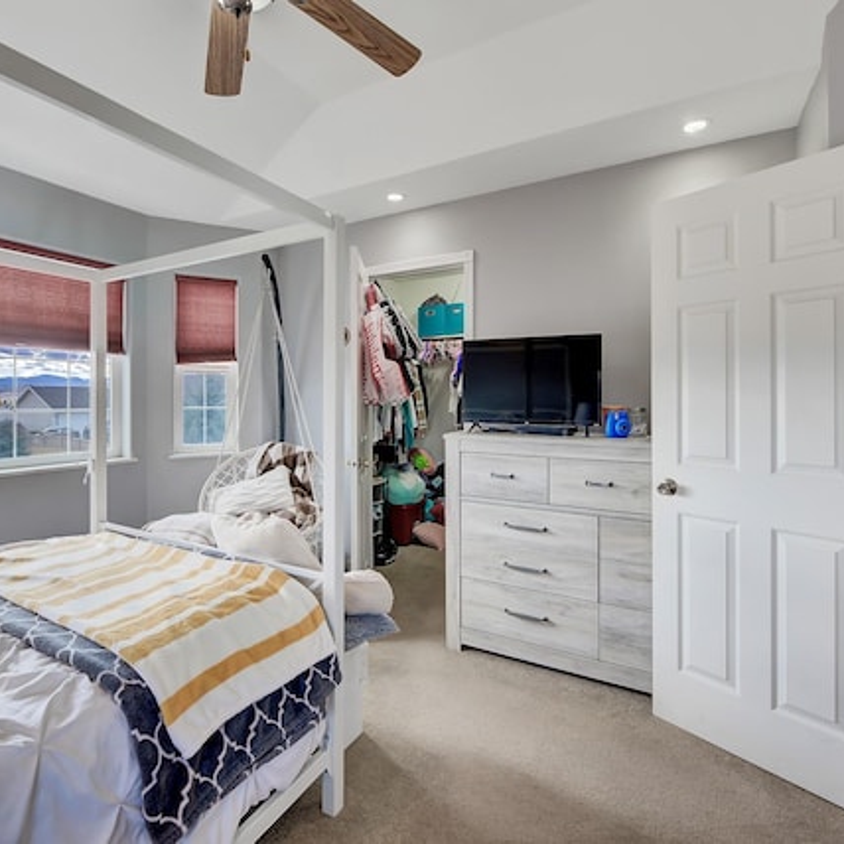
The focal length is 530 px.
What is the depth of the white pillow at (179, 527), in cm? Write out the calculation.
Opposite edges: (143, 525), (214, 539)
Actual span ≈ 32.6 cm
Span in pixels = √((214 − 143)² + (539 − 525)²) = 72 px
Distance = focal length × actual span / span in pixels = 530 × 32.6 / 72 = 240.0 cm
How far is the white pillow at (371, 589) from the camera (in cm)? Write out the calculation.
Opposite edges: (343, 591), (393, 591)
Actual span ≈ 16.9 cm
Span in pixels = 393 − 343 = 50 px
Distance = focal length × actual span / span in pixels = 530 × 16.9 / 50 = 179.1 cm
